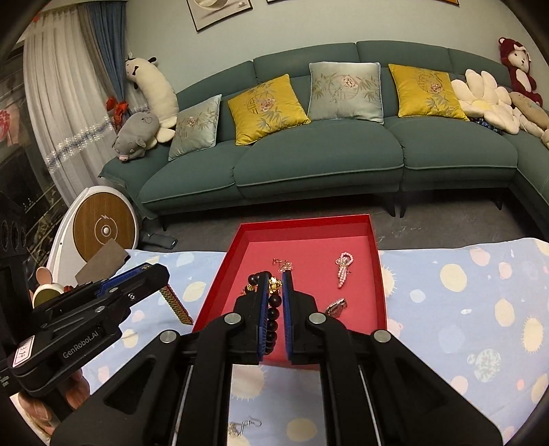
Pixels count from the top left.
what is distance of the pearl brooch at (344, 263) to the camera About 31.1 cm from the camera.
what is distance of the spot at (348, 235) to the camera About 36.5 cm from the camera.
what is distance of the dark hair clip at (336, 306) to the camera About 26.0 cm from the camera.
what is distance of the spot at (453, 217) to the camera About 75.8 cm from the camera.
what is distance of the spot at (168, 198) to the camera About 102.8 cm from the camera.
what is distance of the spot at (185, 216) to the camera About 145.6 cm from the camera.
